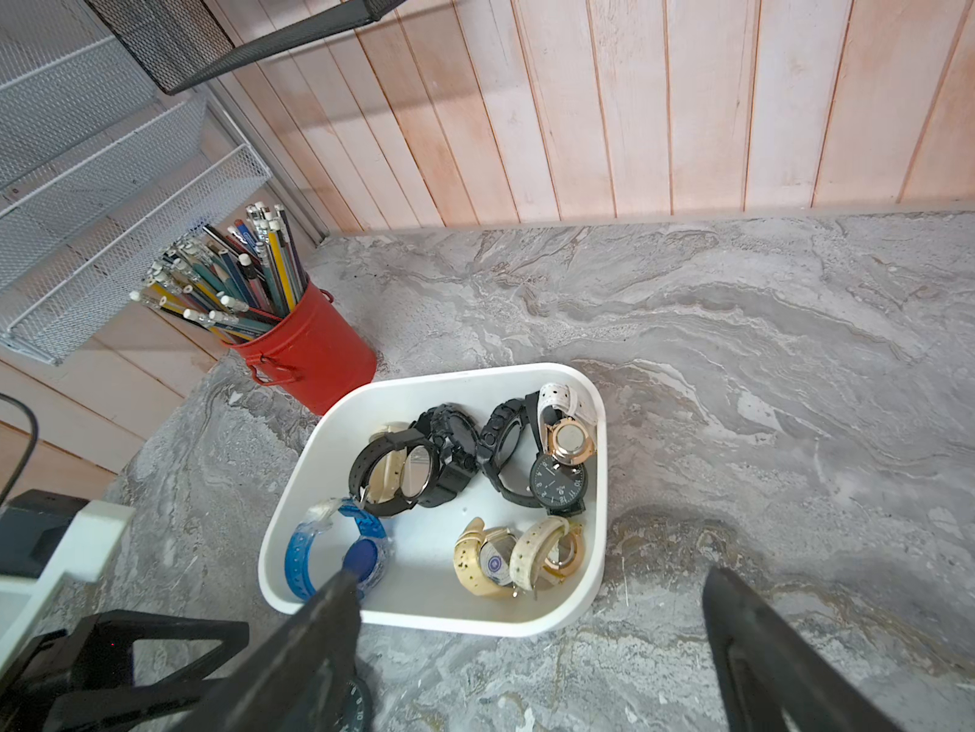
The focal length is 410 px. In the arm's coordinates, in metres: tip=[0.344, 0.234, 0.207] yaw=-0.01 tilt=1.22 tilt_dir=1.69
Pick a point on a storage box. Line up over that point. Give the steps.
Storage box: at (470, 623)
Where the gripper would land: (647, 694)
Gap right in the image: about -0.081 m
Gap up in the image: about 0.023 m
Image right, in the arm's axes = (cos(yaw), sin(yaw)) = (cos(-0.01), sin(-0.01)) = (1.000, -0.010)
Image up, in the arm's axes = (-sin(yaw), cos(yaw)) = (0.010, 1.000)
Move = gap right * image right + gap up * image up = -0.081 * (1.000, -0.010) + 0.023 * (0.010, 1.000) = (-0.081, 0.024) m
Goal = tip + move = (0.344, 0.234) + (-0.081, 0.024) = (0.263, 0.258) m
Length of the move = sqrt((-0.081)^2 + 0.024^2) = 0.084 m
Lined up to begin with (within 0.02 m)? 0.084 >= 0.02, so no
